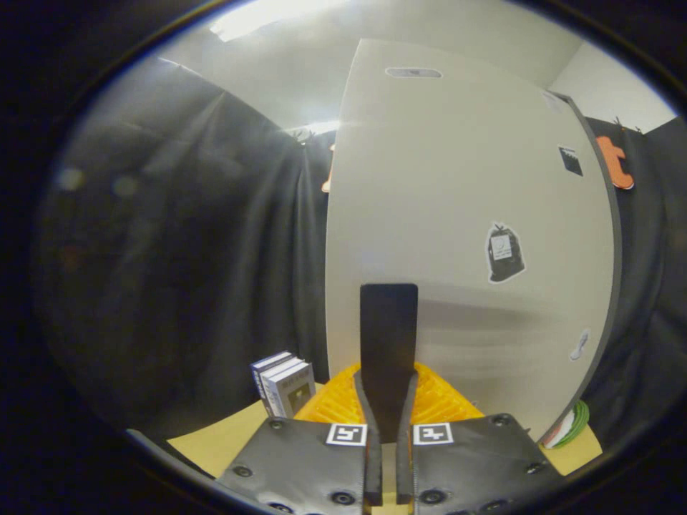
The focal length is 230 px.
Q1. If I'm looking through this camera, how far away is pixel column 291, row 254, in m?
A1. 1.103 metres

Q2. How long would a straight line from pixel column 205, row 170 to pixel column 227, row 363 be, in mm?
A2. 750 millimetres

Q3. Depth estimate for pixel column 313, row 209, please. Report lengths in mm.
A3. 1037 millimetres

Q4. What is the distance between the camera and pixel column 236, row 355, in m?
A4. 0.753 metres

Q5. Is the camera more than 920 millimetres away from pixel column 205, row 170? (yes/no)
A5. no

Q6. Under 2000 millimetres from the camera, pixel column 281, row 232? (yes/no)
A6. yes

